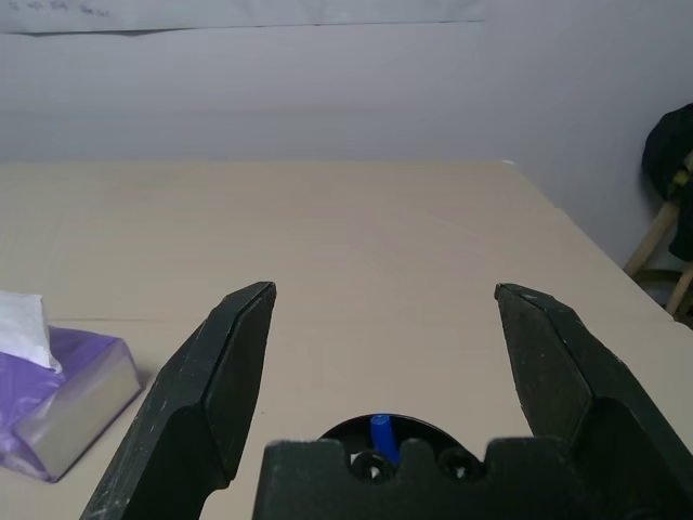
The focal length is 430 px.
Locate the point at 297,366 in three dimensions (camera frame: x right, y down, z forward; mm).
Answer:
(-42, 102, 401)

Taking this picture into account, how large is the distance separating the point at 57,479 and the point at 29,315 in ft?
0.39

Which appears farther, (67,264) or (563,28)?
(563,28)

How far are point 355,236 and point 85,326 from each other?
0.37 meters

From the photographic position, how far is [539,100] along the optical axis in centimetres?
126.0

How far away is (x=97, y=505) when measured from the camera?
0.202 ft

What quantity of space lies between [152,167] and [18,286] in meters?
0.53

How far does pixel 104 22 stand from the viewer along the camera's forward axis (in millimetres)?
1193

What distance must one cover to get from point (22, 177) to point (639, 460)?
1.20m

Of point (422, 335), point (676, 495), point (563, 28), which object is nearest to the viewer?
point (676, 495)

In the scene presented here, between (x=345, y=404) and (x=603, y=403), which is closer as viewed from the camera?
(x=603, y=403)

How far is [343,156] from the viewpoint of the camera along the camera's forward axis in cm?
136.0

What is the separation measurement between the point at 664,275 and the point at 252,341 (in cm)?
176.1

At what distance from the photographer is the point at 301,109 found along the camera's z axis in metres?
1.29

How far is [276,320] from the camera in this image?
46.6cm

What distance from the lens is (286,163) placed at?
3.286ft

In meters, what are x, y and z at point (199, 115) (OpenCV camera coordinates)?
(-0.438, -0.440, 1.311)

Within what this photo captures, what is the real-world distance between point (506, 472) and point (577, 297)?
0.50 m

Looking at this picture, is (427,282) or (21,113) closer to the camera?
(427,282)

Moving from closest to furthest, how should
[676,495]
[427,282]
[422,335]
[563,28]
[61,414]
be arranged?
[676,495] → [61,414] → [422,335] → [427,282] → [563,28]

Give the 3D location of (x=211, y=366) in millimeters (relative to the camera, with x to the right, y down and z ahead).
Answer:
(-26, 22, 85)

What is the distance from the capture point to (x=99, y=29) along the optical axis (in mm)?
1202

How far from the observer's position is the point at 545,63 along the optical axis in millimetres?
1208
